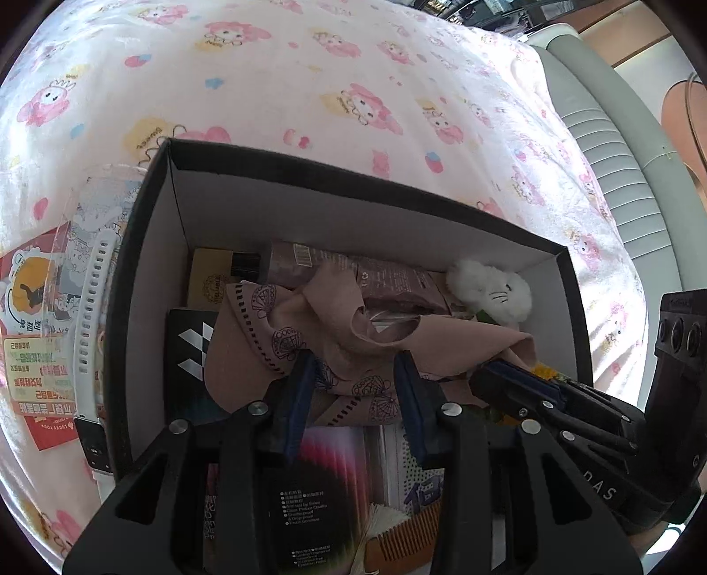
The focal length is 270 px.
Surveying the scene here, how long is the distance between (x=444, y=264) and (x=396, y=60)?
425 mm

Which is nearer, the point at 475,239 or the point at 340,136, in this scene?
the point at 475,239

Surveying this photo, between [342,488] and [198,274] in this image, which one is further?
[198,274]

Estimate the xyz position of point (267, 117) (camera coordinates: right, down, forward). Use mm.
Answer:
(-74, -149, 196)

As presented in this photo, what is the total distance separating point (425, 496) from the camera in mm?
141

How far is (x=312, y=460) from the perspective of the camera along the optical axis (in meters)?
0.119

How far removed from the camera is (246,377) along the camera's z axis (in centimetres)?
11.1

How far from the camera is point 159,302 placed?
9.5 centimetres

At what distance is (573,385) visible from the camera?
0.420ft

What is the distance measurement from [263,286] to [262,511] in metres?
0.094

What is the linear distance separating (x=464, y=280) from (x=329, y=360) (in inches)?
5.11

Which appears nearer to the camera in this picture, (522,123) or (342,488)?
(342,488)

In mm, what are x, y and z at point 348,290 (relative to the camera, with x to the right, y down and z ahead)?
(-2, 1, 119)

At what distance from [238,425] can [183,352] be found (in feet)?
0.207

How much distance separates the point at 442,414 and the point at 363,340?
0.154ft

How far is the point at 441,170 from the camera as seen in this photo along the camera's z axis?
0.294m

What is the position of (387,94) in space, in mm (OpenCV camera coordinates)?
(47, -259, 295)

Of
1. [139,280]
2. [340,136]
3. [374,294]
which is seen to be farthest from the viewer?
[340,136]

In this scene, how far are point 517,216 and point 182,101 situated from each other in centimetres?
44.7

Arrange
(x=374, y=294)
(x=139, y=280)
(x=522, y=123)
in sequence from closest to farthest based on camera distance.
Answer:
(x=139, y=280) → (x=374, y=294) → (x=522, y=123)

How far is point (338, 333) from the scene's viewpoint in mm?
112

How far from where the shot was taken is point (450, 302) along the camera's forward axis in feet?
0.652

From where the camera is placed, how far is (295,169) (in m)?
0.097
